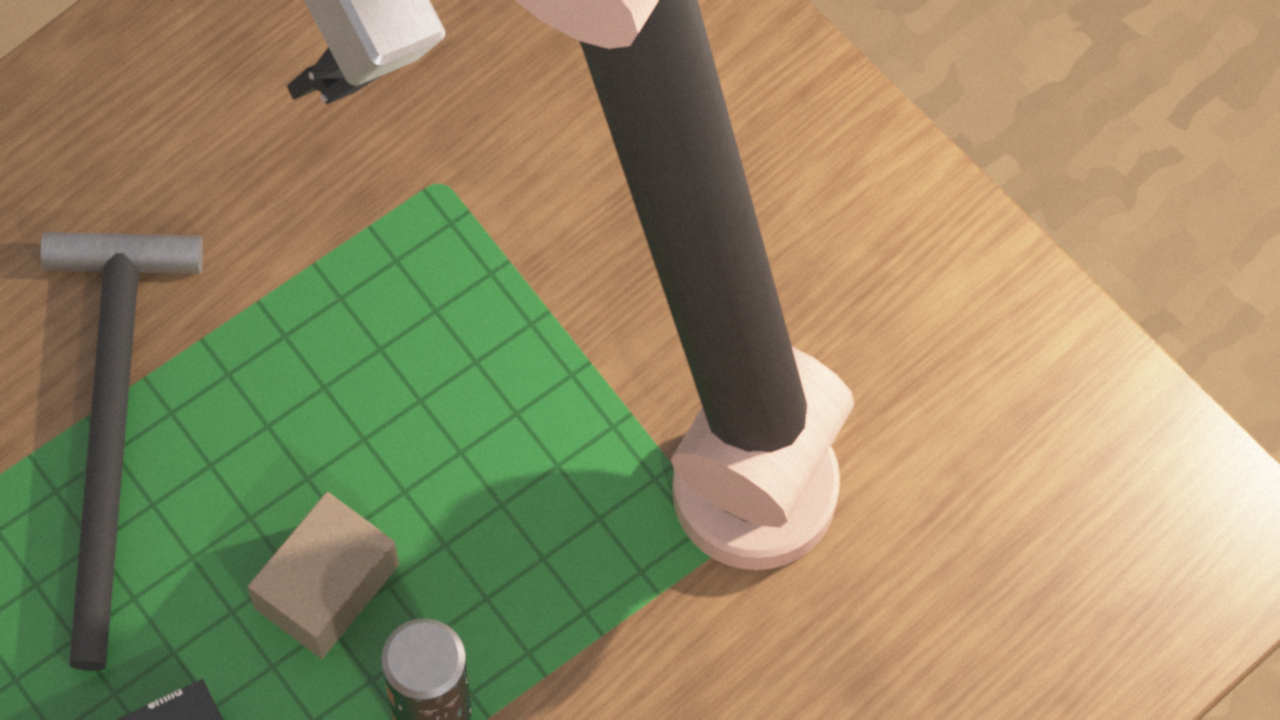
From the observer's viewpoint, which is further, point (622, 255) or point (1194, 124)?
point (1194, 124)

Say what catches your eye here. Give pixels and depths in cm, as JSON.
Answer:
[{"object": "box", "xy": [324, 575], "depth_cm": 224.6}]

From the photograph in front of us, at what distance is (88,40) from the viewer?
2.445 metres

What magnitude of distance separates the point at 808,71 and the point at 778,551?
0.378 metres

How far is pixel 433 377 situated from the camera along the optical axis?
235.4cm

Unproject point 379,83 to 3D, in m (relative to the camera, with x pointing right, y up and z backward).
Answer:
(-0.188, 0.200, -2.436)

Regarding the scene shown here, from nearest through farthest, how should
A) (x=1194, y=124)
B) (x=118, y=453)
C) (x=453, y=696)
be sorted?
1. (x=453, y=696)
2. (x=118, y=453)
3. (x=1194, y=124)

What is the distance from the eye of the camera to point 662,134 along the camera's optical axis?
5.922ft

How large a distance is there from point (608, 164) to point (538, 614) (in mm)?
339

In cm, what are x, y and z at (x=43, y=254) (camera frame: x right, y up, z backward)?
(-41.7, 7.4, -235.8)

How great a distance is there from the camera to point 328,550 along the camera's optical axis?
2252mm

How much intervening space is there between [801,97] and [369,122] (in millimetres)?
312

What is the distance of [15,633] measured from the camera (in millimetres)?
2284

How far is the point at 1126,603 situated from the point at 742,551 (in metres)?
0.267

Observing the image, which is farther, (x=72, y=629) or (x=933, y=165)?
(x=933, y=165)

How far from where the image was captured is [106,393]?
2.320 metres

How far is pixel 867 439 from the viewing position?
2343mm

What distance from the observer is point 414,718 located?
7.170ft
